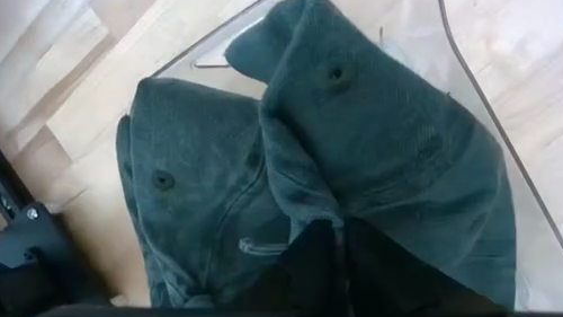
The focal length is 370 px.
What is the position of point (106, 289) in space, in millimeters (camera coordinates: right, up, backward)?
(-164, -122, -340)

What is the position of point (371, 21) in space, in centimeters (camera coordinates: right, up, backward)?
(6.8, 10.3, -27.7)

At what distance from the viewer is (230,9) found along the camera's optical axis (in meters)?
0.303

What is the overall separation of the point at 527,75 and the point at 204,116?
9.06 inches

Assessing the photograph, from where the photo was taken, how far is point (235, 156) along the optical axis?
0.528 ft

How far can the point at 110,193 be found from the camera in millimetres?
339

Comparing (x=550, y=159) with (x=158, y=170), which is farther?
(x=550, y=159)

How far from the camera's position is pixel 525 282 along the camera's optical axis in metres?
0.255

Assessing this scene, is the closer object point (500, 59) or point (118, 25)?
point (500, 59)

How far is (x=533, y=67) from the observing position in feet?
0.823

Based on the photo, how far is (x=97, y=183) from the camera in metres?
0.343

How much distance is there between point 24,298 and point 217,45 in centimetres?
25.4

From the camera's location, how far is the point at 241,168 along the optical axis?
6.40 inches

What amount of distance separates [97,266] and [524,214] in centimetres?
36.5

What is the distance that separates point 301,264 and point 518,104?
251 mm

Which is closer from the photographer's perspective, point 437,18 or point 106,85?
point 437,18

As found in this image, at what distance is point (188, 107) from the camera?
0.160 m
